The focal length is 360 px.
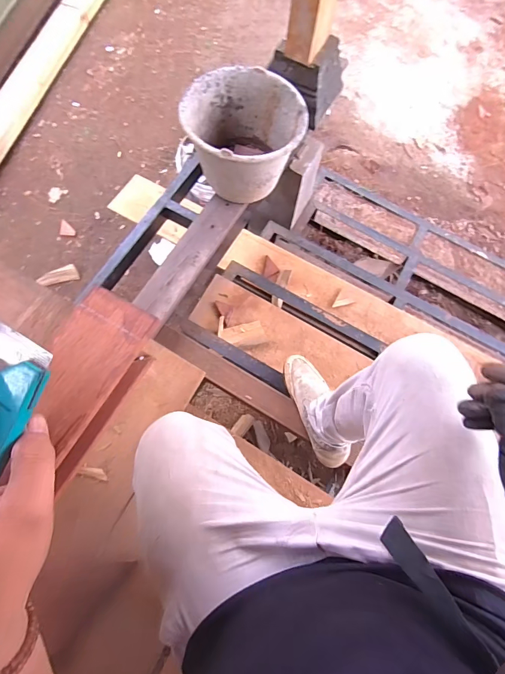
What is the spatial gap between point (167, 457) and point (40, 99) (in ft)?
6.656

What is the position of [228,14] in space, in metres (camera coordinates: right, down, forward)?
(-0.130, -1.726, 1.923)

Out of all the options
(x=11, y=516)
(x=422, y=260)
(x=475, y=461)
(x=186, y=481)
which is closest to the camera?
(x=11, y=516)

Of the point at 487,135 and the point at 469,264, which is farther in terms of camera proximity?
the point at 487,135

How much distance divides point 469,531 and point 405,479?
76 mm

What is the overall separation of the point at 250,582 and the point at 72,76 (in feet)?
7.477

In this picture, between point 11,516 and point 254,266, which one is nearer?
point 11,516

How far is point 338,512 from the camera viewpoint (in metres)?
0.438

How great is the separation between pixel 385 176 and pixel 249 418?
1.363 metres

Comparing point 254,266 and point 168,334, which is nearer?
point 168,334

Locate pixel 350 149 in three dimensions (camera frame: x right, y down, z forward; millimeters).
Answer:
(495, -947, 1822)

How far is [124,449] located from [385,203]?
5.186 feet

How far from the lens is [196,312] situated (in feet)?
3.628

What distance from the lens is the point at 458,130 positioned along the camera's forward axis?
73.07 inches

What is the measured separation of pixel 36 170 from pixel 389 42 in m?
1.943

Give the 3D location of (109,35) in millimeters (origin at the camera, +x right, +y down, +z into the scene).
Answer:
(-749, -1574, 1880)

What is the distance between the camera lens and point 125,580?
2.354 feet

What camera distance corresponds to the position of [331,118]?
6.087ft

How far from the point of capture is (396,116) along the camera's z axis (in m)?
1.875

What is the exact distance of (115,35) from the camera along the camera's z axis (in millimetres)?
1889

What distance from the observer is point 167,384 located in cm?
79.8

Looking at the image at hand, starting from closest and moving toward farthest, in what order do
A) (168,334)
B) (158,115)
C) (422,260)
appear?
(168,334) → (422,260) → (158,115)

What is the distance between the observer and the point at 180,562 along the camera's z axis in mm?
424
